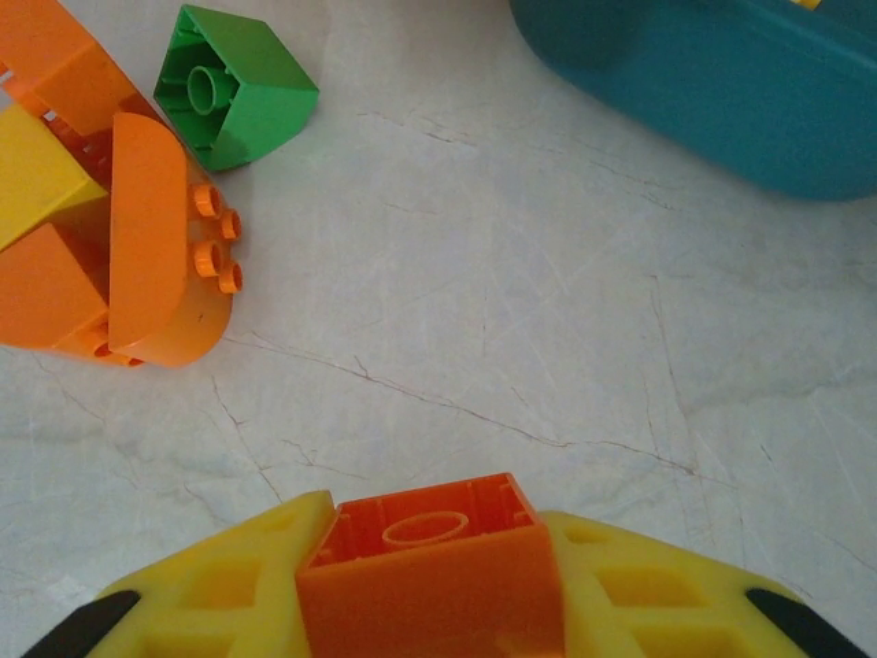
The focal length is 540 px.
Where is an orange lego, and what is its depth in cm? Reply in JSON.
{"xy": [443, 569], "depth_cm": 6.0}
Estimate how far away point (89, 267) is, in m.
0.133
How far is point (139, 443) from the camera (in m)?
0.153
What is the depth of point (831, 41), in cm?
10.6
